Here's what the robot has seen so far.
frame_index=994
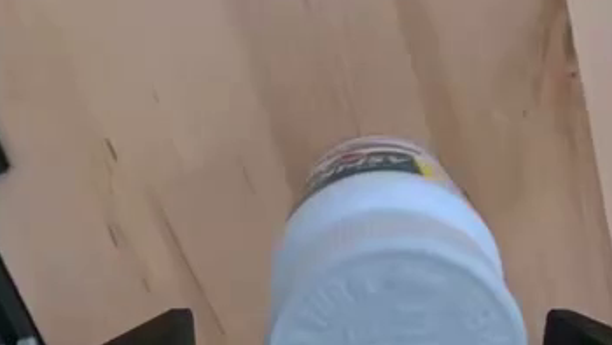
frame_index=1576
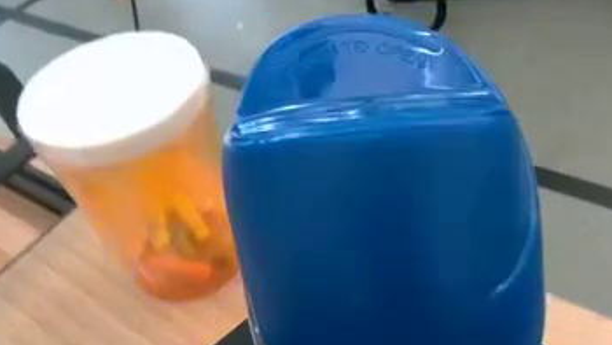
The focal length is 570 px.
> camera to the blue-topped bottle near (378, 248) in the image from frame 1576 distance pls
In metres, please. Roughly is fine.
About 0.06 m.
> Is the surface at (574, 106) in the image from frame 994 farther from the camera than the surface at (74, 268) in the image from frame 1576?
Nope.
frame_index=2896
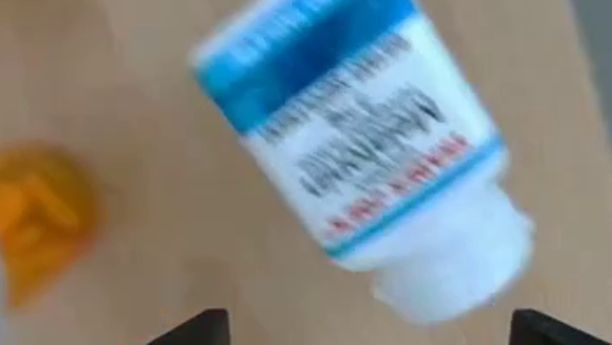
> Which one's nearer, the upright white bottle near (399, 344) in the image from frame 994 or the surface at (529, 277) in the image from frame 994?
The upright white bottle near (399, 344) in the image from frame 994.
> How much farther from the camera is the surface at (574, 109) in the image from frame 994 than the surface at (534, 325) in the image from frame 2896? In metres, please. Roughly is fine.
0.08 m.
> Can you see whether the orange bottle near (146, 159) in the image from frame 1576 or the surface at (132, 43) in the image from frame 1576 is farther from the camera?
The surface at (132, 43) in the image from frame 1576.
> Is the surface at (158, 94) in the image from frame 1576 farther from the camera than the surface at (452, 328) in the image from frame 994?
Yep.
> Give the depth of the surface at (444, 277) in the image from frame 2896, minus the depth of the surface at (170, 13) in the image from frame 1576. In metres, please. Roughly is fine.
-2.45 m.
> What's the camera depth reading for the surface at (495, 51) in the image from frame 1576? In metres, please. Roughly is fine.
About 2.00 m.
